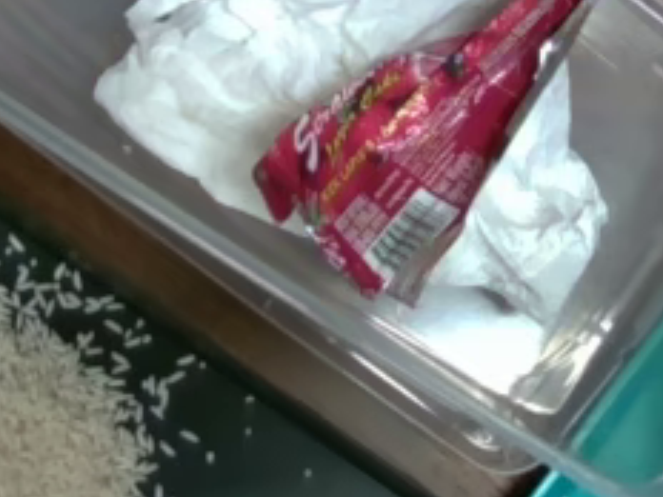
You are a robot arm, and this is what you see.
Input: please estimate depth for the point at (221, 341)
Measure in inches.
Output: I'd estimate 13.4 in.
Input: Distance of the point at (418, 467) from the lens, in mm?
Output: The point at (418, 467) sits about 344 mm away.
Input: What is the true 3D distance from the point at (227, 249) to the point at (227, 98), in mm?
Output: ~57 mm
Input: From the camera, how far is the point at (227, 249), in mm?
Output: I'd estimate 281 mm.
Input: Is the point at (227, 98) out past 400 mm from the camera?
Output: No
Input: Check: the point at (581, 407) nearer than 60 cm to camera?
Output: Yes
